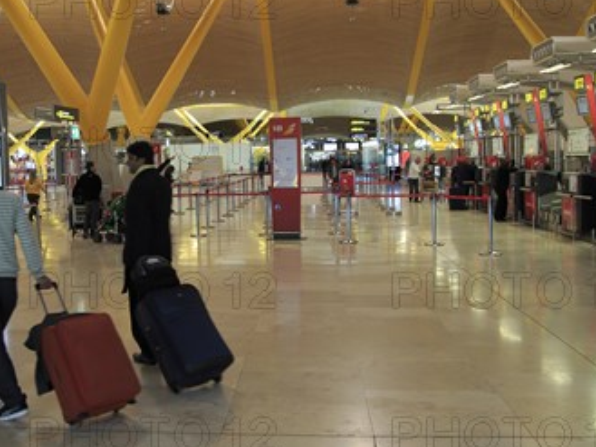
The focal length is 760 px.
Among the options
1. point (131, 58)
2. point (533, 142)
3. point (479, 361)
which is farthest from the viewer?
point (131, 58)

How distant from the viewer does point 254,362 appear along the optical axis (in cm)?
624

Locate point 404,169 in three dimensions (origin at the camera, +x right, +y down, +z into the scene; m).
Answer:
(5.32, -2.77, 39.23)

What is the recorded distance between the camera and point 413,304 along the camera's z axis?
8.75 metres

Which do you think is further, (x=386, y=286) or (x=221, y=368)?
(x=386, y=286)

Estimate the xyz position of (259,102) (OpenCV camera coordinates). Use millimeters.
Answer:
(-3359, -10630, 66222)

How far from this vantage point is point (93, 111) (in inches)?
805

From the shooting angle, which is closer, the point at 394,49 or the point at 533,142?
the point at 533,142

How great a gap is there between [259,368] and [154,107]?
25297mm

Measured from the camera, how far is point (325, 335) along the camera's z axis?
23.6 ft

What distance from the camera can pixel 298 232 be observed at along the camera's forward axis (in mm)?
15559

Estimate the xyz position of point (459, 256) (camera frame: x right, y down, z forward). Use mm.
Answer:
(2672, 537, 13207)

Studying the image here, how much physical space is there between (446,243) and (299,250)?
3.09 meters

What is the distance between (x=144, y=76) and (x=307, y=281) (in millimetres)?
44885

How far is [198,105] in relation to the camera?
74952mm

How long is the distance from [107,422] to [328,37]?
47.5 metres

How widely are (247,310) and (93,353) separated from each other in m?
3.84

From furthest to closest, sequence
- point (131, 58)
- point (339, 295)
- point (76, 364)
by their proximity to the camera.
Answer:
point (131, 58) > point (339, 295) > point (76, 364)

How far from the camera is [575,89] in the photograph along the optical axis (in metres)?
17.3

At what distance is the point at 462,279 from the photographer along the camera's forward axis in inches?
419

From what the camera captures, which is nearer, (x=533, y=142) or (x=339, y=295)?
(x=339, y=295)

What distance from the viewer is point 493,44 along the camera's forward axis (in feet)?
169

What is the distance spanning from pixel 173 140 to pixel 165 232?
71.5 m
